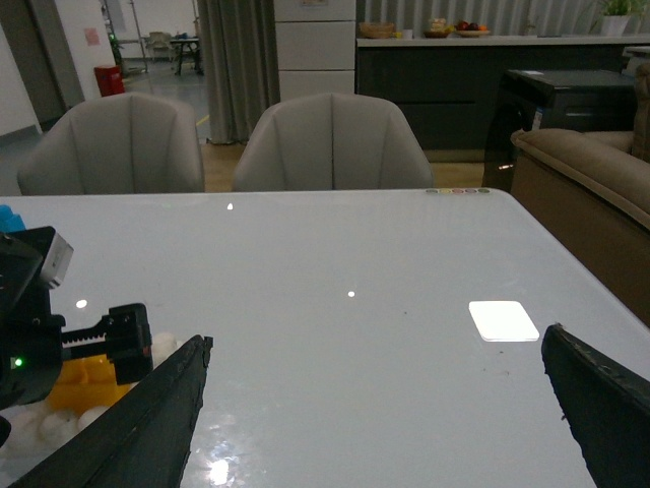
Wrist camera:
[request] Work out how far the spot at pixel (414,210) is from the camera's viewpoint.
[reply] 0.812 meters
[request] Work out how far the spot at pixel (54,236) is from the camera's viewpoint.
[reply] 0.262 meters
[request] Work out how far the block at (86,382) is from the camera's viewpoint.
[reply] 0.350 meters
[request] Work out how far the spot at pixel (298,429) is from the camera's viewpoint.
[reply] 0.381 meters
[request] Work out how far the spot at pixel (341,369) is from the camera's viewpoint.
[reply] 0.445 meters
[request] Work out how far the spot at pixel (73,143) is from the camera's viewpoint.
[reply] 1.030 meters
